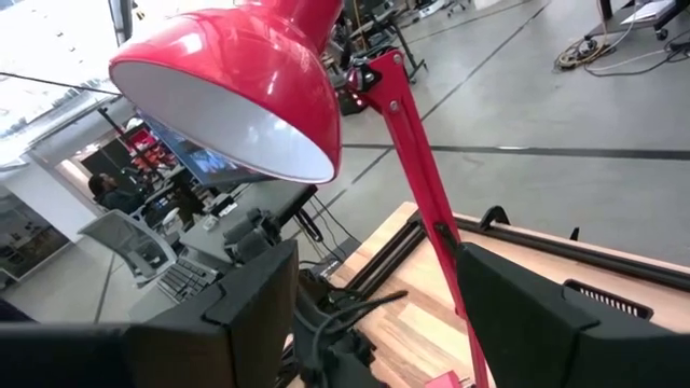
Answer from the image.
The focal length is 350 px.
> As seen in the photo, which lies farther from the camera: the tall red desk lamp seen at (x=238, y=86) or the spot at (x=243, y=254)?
The spot at (x=243, y=254), I'd say.
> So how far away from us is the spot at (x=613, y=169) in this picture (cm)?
The spot at (x=613, y=169) sits about 200.5cm away.
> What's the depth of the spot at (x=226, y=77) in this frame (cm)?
The spot at (x=226, y=77) sits about 13.6cm away.
